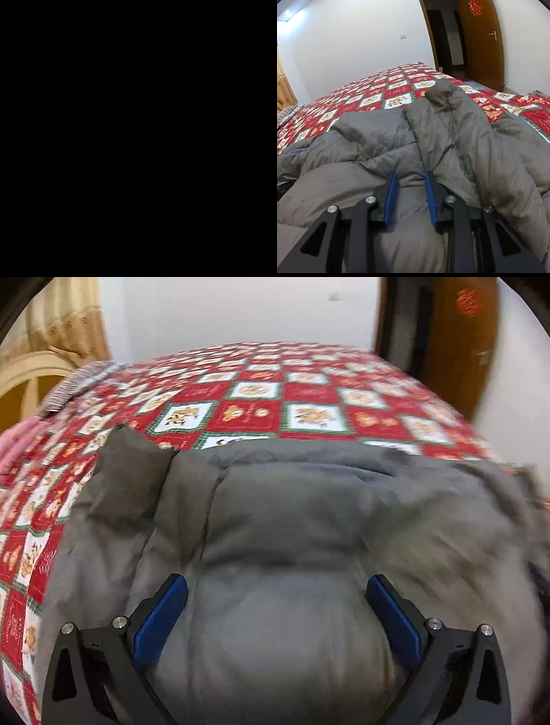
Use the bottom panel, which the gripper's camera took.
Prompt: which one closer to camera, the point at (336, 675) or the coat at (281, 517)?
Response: The point at (336, 675).

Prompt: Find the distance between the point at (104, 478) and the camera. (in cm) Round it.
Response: 10 cm.

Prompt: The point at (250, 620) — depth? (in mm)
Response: 78 mm.

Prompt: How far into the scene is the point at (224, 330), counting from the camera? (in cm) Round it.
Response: 143 cm.

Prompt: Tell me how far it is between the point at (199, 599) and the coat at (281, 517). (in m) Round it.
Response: 0.05 m.

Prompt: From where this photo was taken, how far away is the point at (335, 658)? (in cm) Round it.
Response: 6 cm.

